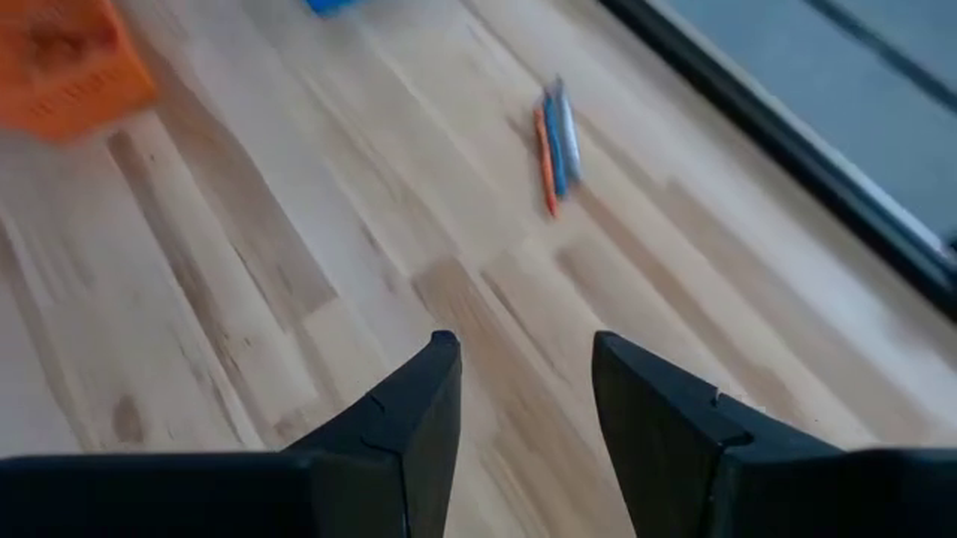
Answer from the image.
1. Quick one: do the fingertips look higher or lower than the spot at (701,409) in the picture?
higher
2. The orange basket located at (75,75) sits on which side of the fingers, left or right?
left
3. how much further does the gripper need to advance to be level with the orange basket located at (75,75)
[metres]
0.275
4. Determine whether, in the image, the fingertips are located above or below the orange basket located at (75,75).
below
